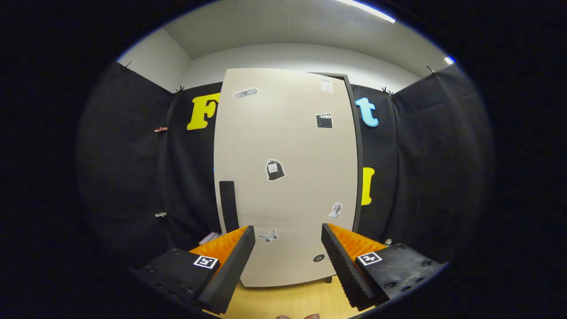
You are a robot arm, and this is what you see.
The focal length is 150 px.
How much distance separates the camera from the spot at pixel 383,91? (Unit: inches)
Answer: 38.7 in
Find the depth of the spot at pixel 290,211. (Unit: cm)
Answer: 31.2 cm
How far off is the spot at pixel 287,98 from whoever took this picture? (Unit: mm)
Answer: 316 mm
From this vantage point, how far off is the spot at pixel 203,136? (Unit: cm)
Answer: 75.0 cm
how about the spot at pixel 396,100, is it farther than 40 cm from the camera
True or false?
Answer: true
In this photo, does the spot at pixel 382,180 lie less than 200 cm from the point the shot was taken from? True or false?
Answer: true
